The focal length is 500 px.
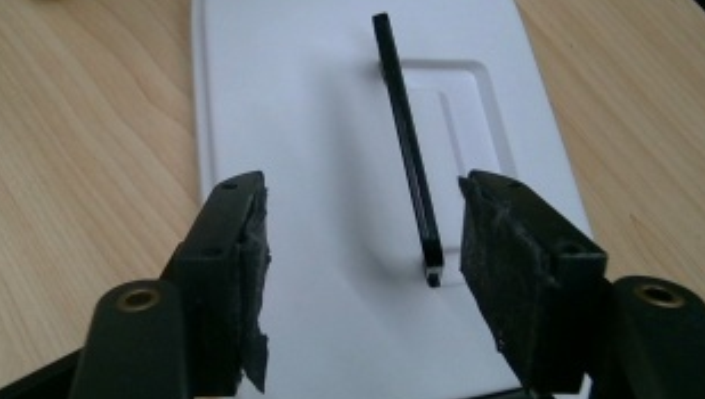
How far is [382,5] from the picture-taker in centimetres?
25.6

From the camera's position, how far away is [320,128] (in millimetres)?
222

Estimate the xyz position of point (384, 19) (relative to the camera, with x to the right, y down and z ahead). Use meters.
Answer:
(0.014, -0.081, 0.220)

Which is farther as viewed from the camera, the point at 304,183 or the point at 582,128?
the point at 582,128

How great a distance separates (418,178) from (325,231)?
0.044 meters

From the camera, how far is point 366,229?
0.693ft

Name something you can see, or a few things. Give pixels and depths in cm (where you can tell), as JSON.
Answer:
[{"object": "lid", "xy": [297, 108], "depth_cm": 22.2}, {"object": "thin black handle bar", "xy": [404, 131]}]

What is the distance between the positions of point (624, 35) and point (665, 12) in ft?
0.180

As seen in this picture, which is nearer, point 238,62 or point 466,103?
point 238,62

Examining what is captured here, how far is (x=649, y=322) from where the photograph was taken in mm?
66

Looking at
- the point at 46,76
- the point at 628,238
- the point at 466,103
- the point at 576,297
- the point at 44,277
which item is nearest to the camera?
the point at 576,297

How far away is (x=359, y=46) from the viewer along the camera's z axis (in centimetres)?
24.3

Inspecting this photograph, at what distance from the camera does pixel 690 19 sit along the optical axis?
0.384m

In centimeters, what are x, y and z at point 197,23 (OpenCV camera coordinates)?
(-7.3, -8.3, 22.5)

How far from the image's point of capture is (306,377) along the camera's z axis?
186 millimetres

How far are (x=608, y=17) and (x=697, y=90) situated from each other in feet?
0.267

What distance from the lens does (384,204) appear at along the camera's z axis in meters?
0.218

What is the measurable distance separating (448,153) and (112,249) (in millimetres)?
159
